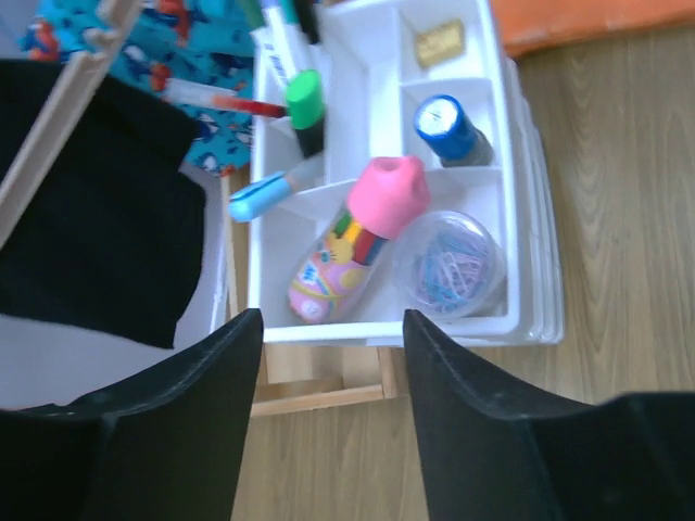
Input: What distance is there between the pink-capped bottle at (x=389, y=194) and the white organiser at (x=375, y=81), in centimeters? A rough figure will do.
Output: 15
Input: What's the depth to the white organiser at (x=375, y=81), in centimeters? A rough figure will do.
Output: 34
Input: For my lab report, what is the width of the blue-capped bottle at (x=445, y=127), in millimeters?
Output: 25
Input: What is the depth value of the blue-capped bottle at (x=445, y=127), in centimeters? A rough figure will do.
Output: 23
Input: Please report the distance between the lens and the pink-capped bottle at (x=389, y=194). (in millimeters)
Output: 234
